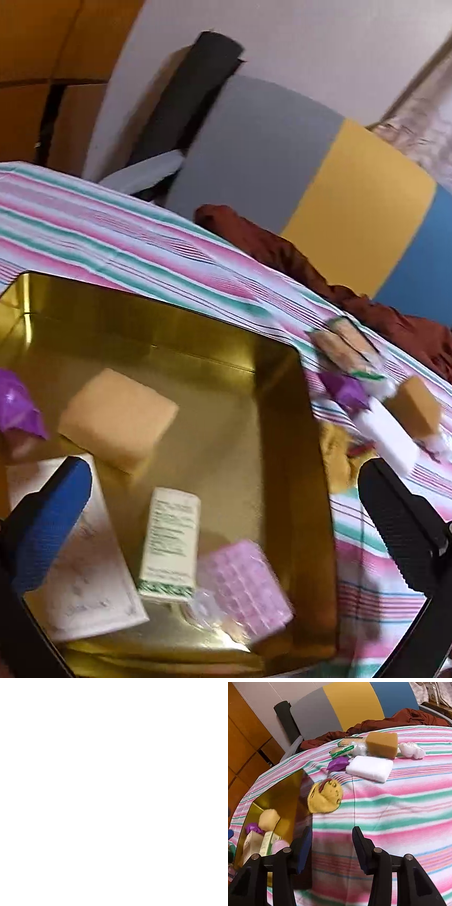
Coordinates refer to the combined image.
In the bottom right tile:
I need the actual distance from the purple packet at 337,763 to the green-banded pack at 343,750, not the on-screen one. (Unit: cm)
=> Roughly 4.2cm
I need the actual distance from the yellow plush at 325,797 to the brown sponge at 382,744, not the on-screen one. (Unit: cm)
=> Roughly 17.3cm
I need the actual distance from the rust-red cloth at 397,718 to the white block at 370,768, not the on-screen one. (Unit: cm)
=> Roughly 46.0cm
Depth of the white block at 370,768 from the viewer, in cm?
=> Roughly 20.8cm
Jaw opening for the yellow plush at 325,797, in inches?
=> Roughly 2.8in
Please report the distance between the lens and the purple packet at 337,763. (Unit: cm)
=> Roughly 24.7cm
